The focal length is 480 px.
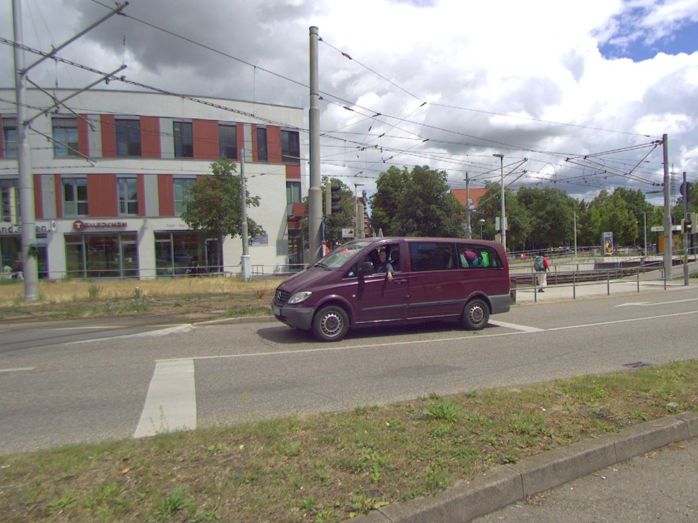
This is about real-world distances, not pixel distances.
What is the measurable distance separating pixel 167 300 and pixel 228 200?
54.5 feet

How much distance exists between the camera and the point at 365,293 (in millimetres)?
8770

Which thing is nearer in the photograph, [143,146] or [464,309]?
[464,309]

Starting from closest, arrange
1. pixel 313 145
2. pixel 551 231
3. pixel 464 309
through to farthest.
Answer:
pixel 464 309 → pixel 313 145 → pixel 551 231

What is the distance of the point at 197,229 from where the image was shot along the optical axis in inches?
1258

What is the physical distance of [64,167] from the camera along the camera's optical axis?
3409 centimetres

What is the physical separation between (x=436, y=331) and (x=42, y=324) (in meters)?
8.29

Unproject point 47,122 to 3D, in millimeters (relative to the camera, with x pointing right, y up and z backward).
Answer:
(-20513, 9120, -33979)

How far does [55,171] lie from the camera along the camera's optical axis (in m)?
34.1

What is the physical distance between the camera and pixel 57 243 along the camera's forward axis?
34.3m

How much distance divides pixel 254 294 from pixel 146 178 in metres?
22.7

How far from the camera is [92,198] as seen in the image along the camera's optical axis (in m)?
34.5

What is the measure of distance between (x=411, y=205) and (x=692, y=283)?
76.5 ft

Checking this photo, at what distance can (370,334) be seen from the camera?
360 inches

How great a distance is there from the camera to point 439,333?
920cm

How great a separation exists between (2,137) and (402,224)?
29202 millimetres

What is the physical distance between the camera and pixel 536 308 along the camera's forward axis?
12856 mm

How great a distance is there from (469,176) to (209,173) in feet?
59.3

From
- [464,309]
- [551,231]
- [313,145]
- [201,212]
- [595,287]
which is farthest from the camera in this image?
[551,231]

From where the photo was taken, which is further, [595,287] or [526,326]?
[595,287]

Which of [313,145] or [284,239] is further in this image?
[284,239]

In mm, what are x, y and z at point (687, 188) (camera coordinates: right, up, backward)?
(14646, 3041, -19880)

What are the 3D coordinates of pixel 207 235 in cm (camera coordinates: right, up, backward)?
(-1053, 187, -3672)
